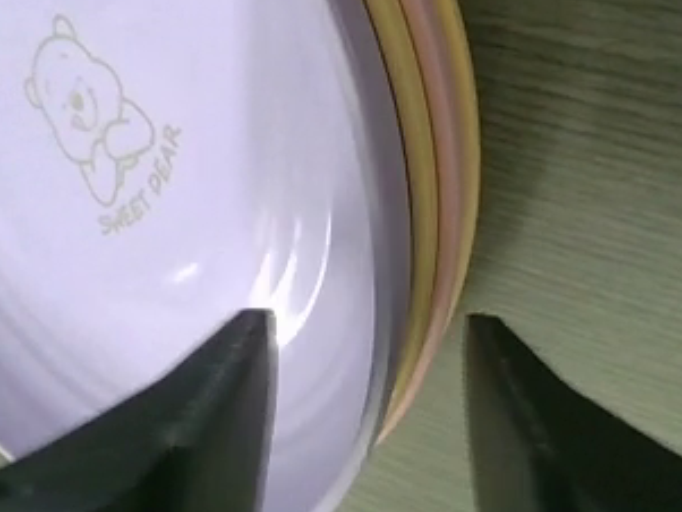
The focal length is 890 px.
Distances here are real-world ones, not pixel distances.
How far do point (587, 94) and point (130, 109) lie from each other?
3.79 inches

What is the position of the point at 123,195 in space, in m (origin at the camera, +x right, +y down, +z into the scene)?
(-0.050, -0.014, 0.205)

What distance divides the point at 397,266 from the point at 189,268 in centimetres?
8.2

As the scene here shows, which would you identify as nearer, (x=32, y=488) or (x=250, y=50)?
(x=32, y=488)

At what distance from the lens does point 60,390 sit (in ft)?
0.794

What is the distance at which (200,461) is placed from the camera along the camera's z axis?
0.088 meters

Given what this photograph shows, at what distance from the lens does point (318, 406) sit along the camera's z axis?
7.02 inches

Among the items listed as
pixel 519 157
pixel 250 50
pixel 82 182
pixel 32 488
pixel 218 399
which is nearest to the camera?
pixel 32 488

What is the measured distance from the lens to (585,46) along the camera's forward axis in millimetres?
169

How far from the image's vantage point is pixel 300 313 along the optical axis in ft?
0.601

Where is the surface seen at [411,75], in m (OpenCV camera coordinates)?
(0.010, -0.027, 0.129)

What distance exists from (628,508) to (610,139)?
4.74 inches

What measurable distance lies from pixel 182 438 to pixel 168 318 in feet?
0.417

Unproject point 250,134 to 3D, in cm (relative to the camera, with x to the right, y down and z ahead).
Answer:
(-1.8, -2.4, 17.4)

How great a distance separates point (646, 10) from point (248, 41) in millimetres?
74

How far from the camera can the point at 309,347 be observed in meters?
0.182

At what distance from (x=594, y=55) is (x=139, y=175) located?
0.101 metres

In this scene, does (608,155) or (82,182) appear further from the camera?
(82,182)

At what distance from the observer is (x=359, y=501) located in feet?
0.853

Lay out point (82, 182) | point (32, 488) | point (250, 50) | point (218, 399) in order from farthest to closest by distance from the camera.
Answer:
point (82, 182) → point (250, 50) → point (218, 399) → point (32, 488)

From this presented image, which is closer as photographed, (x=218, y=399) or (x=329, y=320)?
(x=218, y=399)

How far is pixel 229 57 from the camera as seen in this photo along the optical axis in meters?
0.169

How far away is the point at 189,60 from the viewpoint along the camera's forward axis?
0.176m
